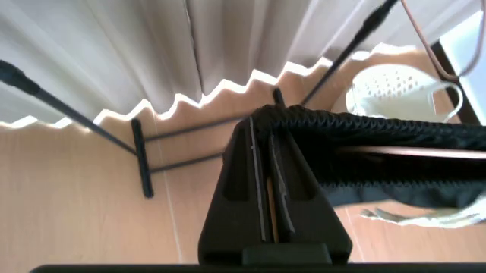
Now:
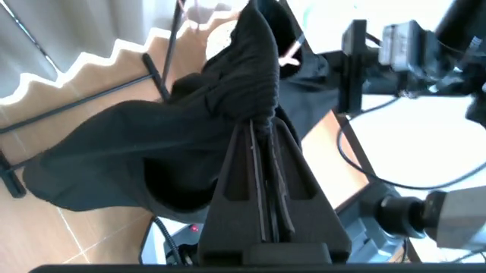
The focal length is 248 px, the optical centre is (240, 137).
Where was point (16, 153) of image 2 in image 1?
[155, 159]
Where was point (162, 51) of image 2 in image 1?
[292, 86]
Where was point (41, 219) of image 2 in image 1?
[160, 223]
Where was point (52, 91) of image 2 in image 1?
[193, 111]
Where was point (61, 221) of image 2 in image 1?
[174, 231]
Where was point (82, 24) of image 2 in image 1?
[236, 56]
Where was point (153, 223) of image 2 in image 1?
hidden
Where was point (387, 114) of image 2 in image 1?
out of view
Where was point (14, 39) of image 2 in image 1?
[184, 66]
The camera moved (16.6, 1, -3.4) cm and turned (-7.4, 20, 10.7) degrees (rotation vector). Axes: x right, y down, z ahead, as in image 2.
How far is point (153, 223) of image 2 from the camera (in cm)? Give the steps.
In image 1: hidden, so can't triangulate
Estimated depth ≈ 114.2 cm
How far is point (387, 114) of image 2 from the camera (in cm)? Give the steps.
In image 1: out of view, so can't triangulate
Estimated depth ≈ 138.2 cm
